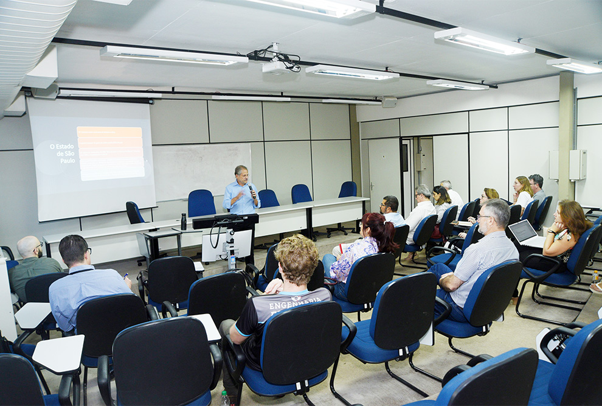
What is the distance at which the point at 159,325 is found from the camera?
1899 millimetres

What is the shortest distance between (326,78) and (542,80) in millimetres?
3951

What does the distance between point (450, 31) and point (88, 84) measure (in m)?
5.34

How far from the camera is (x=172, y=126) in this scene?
7.55 metres

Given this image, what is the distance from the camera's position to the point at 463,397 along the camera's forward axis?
1.36 meters

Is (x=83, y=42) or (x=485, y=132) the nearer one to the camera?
(x=83, y=42)

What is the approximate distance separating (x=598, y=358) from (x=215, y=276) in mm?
2251

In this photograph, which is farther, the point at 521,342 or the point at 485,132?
the point at 485,132

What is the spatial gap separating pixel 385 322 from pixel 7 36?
2859 millimetres

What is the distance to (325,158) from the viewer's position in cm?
977

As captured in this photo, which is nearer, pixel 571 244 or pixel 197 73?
pixel 571 244

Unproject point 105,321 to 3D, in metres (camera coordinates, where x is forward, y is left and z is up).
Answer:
(2.58, 1.23, -0.74)

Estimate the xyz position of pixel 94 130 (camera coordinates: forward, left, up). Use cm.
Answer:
(653, 328, 115)

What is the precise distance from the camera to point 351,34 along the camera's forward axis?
4.13m

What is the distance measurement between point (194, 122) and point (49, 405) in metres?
6.35

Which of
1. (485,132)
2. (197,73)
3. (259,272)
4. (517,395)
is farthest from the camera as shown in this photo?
(485,132)

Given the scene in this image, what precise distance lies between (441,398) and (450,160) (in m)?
8.01

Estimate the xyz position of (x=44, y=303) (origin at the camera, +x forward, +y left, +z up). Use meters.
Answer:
(2.97, 1.85, -0.73)

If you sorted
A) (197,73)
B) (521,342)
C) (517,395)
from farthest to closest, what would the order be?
(197,73) → (521,342) → (517,395)

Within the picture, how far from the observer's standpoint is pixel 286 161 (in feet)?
29.8

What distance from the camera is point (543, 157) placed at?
729cm

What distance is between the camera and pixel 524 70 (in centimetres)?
660

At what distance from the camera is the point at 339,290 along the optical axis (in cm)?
342
